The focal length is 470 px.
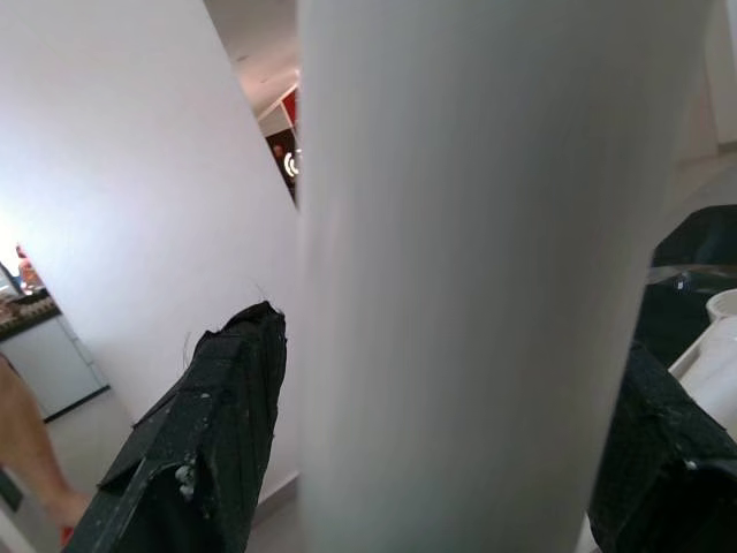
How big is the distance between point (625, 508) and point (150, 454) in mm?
66

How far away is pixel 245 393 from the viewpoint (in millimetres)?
73

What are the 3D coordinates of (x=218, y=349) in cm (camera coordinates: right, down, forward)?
(-2.5, 1.3, 7.8)

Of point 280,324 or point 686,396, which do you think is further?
point 280,324

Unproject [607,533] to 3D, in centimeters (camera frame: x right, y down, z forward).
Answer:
(3.6, 4.0, 7.1)

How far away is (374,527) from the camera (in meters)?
0.067

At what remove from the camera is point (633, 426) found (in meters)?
0.066

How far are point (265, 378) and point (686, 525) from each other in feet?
0.217

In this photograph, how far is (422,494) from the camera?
6.2 centimetres

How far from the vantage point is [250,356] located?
0.078 meters

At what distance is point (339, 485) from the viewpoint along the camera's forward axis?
0.229 feet

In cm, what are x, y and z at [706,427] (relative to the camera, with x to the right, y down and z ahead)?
(4.5, 2.1, 6.3)

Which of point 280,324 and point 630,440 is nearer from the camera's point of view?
point 630,440

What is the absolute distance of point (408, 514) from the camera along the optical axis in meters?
0.064

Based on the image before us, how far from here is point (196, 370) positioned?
0.239 ft

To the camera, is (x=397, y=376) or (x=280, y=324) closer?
(x=397, y=376)

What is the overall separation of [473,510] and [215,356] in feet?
0.148

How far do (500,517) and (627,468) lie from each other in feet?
0.066

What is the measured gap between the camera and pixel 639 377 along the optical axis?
2.79 inches
